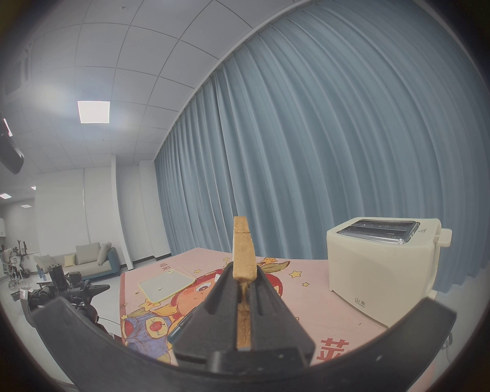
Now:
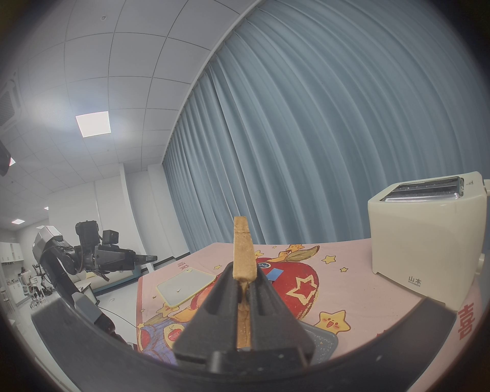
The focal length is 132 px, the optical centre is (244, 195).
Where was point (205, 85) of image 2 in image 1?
[207, 92]
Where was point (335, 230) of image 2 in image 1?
[312, 247]
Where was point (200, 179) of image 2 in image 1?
[190, 182]
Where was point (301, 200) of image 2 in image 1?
[283, 217]
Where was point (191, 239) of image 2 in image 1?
[173, 241]
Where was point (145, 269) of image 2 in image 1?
[125, 266]
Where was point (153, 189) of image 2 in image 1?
[141, 185]
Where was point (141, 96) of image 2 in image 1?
[144, 93]
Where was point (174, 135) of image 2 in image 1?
[170, 136]
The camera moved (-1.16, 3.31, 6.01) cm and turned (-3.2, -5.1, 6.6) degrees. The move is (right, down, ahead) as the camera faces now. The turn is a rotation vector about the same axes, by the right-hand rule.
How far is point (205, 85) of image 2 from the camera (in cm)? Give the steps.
Match in image 1: (207, 92)
Lens distortion: too large to triangulate
Depth ≈ 143.7 cm
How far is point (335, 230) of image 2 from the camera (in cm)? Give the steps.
Match in image 1: (312, 247)
Lens distortion: too large to triangulate
Depth ≈ 77.6 cm
